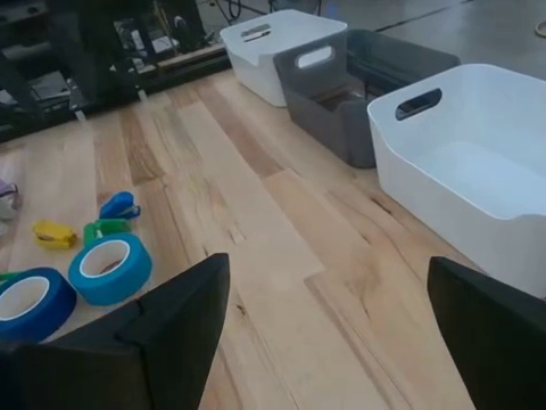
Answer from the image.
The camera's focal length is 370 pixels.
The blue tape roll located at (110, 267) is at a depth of 32.3cm.
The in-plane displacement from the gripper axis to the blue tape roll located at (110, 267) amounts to 17.3cm to the left and 10.7cm down.
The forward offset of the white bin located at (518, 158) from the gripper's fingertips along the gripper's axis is 25.0cm.
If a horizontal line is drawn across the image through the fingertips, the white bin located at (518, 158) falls above it.
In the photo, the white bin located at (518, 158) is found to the right of the gripper.
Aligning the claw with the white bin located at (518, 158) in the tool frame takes 20.2cm to the right and 2.5cm down.
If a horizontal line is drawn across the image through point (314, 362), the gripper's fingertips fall above it.
